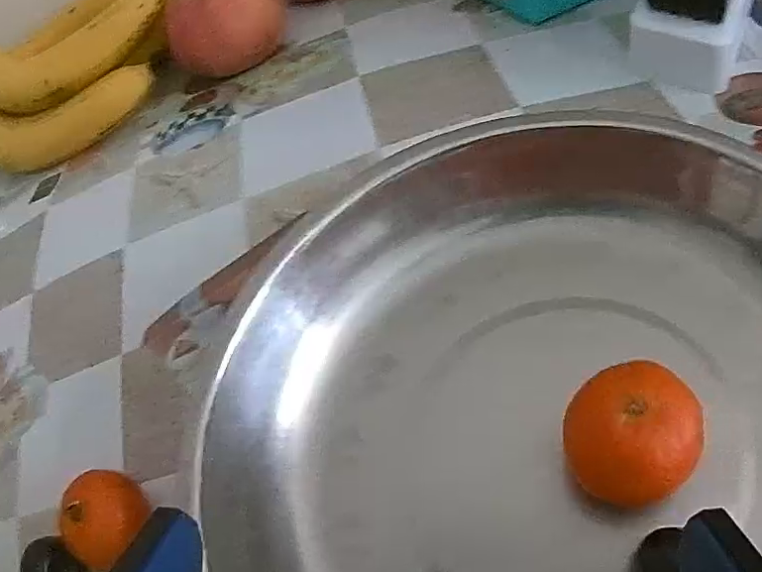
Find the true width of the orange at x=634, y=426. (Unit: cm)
~4.0 centimetres.
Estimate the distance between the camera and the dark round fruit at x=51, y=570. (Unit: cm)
~17.9 centimetres.
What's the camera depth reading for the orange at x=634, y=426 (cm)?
~15.0 centimetres.
